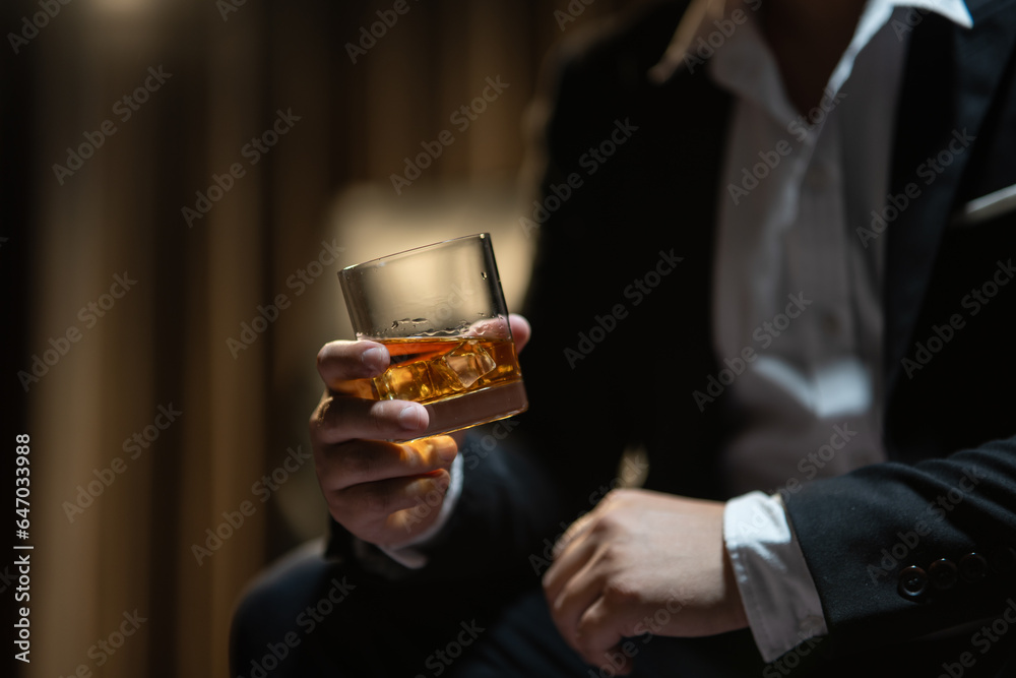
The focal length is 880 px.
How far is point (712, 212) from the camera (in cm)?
69.0
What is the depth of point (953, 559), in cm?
44.6
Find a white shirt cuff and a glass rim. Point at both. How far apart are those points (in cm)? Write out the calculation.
White shirt cuff: at (772, 575), depth ≈ 46.6 cm
Glass rim: at (414, 250), depth ≈ 45.8 cm
Difference across the image ≈ 25.5 cm
Depth difference = 46.6 - 45.8 = 0.8 cm
Total distance = √(difference across the image² + depth difference²) = √(25.5² + 0.8²) = 25.5 cm
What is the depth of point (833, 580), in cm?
45.3
